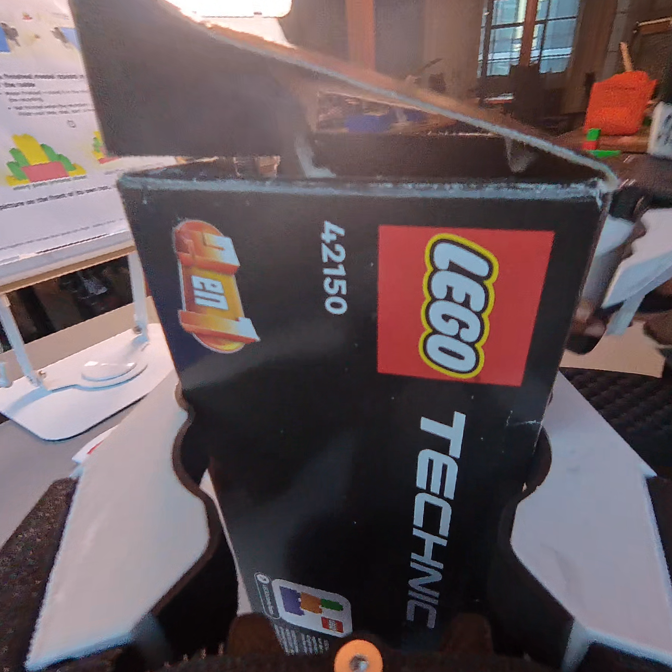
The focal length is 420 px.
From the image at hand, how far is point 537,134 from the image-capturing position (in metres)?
0.07

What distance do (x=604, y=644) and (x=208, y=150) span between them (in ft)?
0.34

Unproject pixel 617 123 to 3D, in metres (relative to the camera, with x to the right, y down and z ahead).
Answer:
(1.742, -1.268, 2.662)

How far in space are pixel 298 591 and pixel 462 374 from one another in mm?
95

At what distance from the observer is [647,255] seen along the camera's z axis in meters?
0.20

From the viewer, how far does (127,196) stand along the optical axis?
0.09 metres

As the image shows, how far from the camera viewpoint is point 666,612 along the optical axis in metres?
0.05

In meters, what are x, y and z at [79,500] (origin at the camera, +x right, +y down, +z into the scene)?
(-0.048, 0.032, 0.080)

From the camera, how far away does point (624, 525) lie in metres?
0.07

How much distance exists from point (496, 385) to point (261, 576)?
101 mm

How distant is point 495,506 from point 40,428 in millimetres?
505

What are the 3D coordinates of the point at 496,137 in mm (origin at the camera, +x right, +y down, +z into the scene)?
(34, -40, 92)

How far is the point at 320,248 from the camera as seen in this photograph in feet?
0.26

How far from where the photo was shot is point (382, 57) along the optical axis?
4.77m

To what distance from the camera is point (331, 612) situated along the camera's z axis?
0.13 m

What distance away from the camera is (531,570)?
6.0 centimetres
